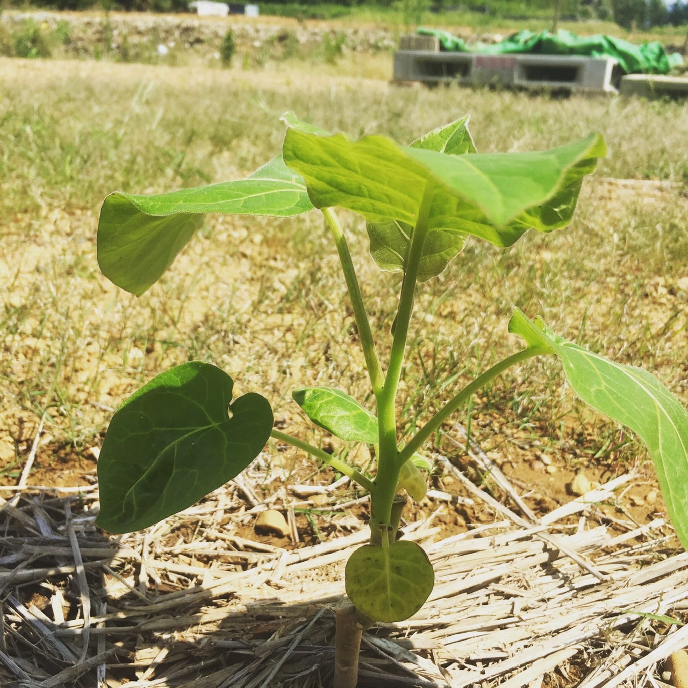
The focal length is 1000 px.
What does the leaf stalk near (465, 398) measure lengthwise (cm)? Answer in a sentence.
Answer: I make the leaf stalk near (465, 398) about 9.7 centimeters.
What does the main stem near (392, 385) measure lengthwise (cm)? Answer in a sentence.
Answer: I make the main stem near (392, 385) about 19.4 centimeters.
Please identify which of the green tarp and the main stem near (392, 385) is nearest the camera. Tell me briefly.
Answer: Closer: the main stem
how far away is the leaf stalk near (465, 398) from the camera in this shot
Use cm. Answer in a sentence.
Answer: The leaf stalk near (465, 398) sits about 54.8 centimeters away.
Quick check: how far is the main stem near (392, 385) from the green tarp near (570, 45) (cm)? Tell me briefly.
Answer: Close to 418.0 centimeters.
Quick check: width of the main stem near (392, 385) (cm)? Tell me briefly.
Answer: 1.2 centimeters wide.
